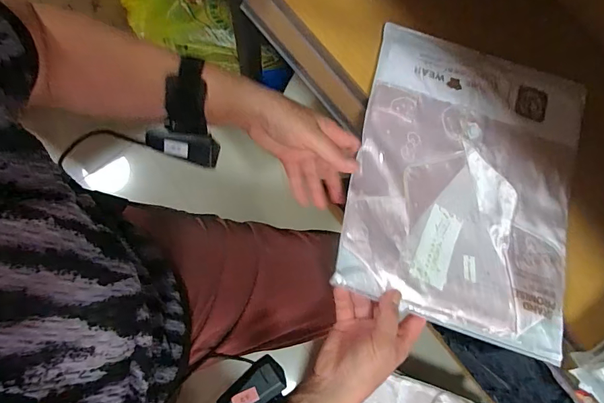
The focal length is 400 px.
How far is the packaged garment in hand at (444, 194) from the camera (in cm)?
45.7
